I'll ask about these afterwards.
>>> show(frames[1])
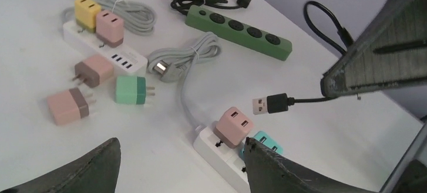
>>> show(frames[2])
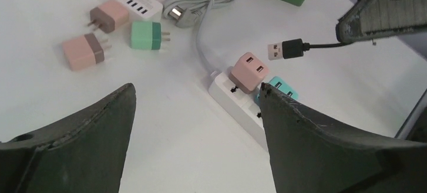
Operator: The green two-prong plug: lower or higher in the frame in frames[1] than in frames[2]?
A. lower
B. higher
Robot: A
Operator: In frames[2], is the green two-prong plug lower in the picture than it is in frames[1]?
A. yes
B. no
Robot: B
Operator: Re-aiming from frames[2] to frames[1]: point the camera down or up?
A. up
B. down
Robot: A
